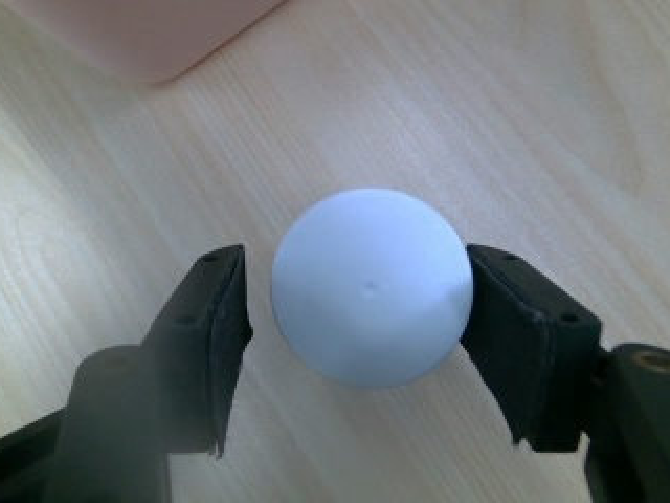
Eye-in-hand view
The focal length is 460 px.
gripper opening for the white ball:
3.7 cm
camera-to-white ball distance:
8.3 cm
